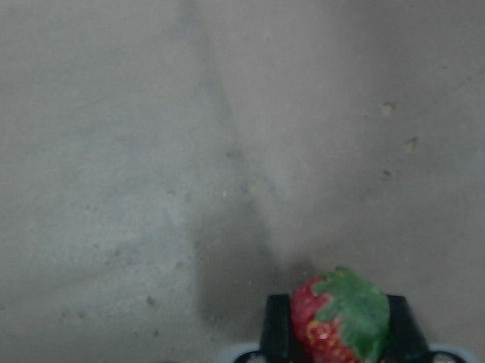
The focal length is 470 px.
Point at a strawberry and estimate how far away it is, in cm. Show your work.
Pixel: (338, 309)
Opposite edges: (293, 329), (388, 321)
Apparent size = sqrt((388 - 293)**2 + (329 - 321)**2) = 95 px
Actual size ~ 2.6 cm
Depth = focal length * actual size / apparent size = 470 * 2.6 / 95 = 12.9 cm
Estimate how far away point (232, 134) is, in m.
0.149
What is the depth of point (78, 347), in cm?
15.2
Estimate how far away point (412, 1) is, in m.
0.149
